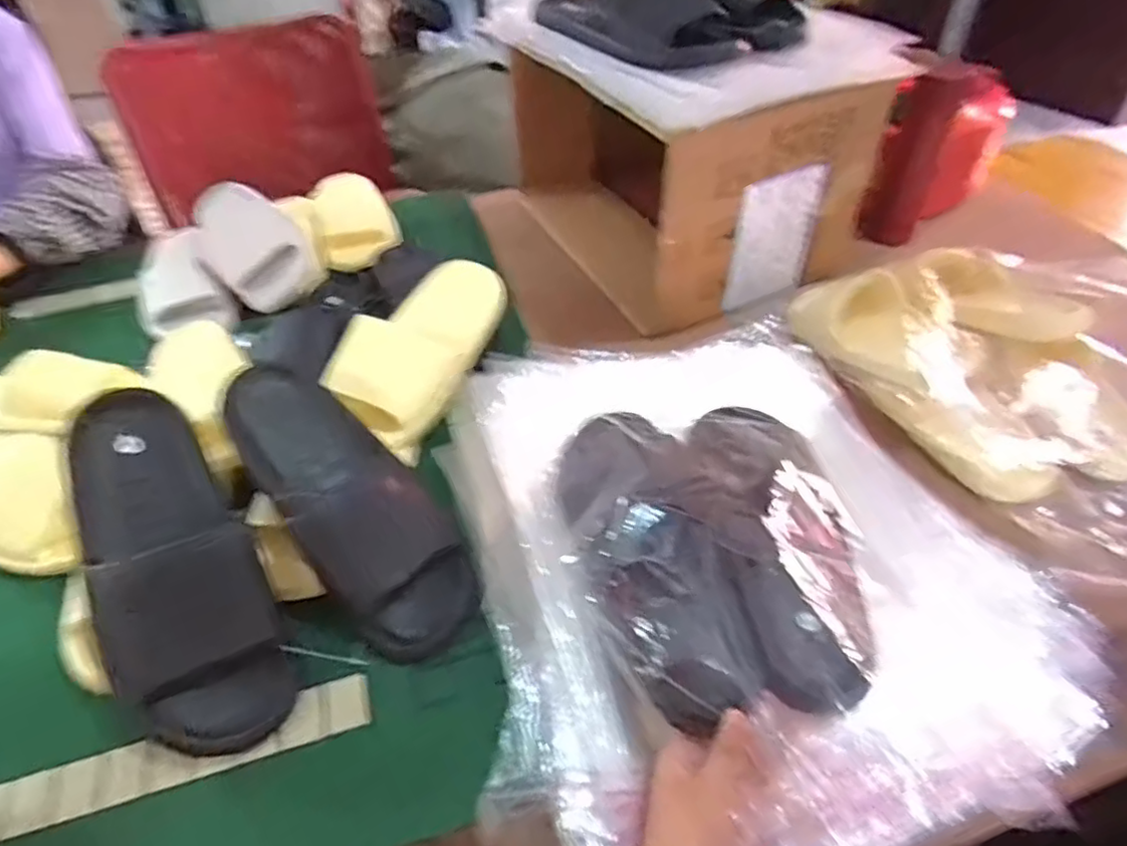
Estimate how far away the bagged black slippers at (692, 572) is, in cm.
49.3
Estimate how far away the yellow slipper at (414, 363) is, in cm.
66.9
